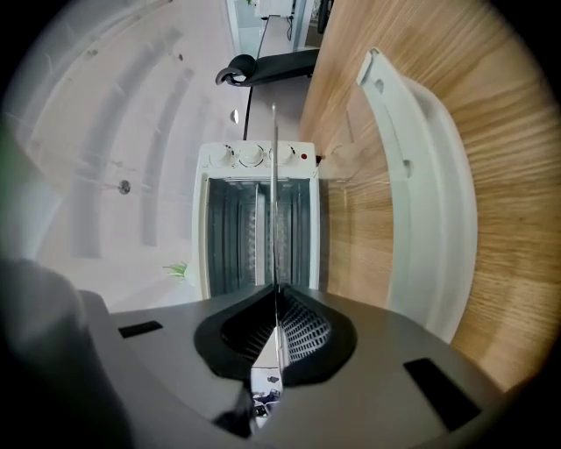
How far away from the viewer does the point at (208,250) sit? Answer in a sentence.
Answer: Relative to the camera, the point at (208,250) sits at a depth of 24.4 centimeters.
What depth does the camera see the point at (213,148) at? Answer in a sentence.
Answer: The point at (213,148) sits 23.5 centimeters from the camera.
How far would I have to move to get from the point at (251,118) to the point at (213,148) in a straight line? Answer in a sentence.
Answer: Taking depth into account, the point at (251,118) and the point at (213,148) are 42.6 centimeters apart.
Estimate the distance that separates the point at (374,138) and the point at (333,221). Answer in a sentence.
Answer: Measured in 3D, the distance from the point at (374,138) to the point at (333,221) is 14.7 centimeters.
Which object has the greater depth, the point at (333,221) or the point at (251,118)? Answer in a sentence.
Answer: As for the point at (333,221) and the point at (251,118), the farther away is the point at (251,118).
